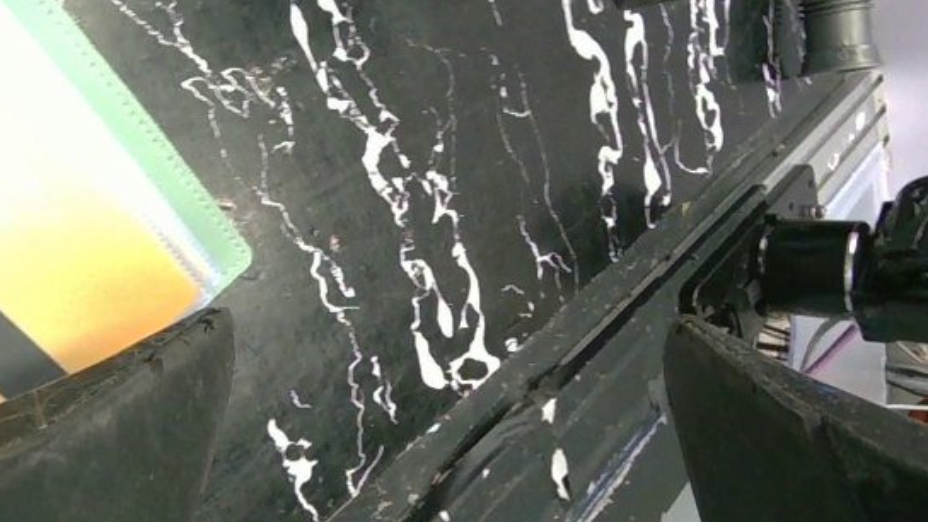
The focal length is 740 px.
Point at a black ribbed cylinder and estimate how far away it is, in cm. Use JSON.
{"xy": [809, 246], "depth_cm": 44.6}
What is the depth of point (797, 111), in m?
0.539
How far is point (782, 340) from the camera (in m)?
0.515
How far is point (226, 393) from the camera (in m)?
0.145
